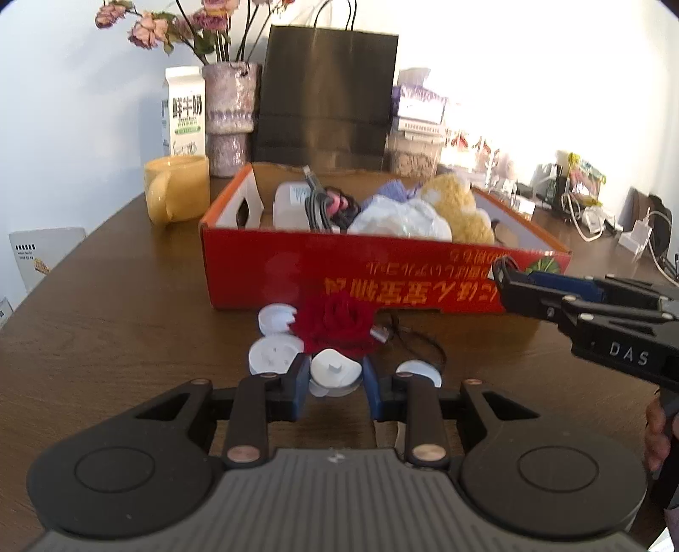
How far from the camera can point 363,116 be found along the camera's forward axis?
1.856ft

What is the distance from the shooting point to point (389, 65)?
506 millimetres

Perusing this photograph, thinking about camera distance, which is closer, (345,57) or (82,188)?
(345,57)

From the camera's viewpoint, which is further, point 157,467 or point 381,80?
point 381,80

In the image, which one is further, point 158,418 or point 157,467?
point 158,418

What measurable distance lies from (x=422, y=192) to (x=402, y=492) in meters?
0.30

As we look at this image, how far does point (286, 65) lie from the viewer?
50.3 centimetres

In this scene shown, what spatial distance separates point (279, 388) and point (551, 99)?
1009 millimetres

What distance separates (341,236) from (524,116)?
81.2 centimetres

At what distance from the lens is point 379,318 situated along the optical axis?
254 mm

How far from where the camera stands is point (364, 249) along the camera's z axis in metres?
0.22

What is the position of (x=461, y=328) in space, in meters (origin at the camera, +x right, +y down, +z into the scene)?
(0.105, 0.038, 0.253)

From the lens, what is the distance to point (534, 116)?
67.3 centimetres

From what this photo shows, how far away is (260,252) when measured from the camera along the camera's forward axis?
21.3cm

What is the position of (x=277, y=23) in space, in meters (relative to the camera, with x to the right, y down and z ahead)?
(-0.134, -0.581, 0.522)

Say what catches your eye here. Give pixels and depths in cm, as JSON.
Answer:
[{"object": "white disc", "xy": [335, 372], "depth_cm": 12.9}, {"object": "red box", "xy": [340, 271], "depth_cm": 22.9}, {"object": "table", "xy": [127, 323], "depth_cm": 21.4}, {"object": "plush toy", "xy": [458, 208], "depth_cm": 28.3}]

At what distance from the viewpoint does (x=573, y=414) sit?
0.573ft

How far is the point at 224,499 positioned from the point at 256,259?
0.606 feet
